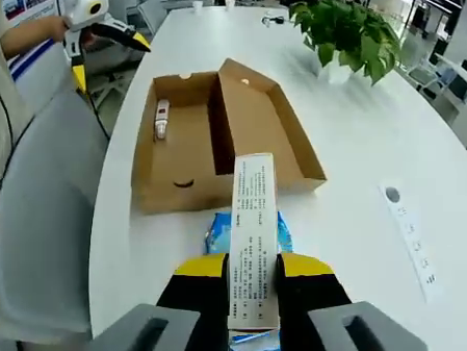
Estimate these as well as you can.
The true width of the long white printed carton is 2.6 cm.
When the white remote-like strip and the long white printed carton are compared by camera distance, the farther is the white remote-like strip.
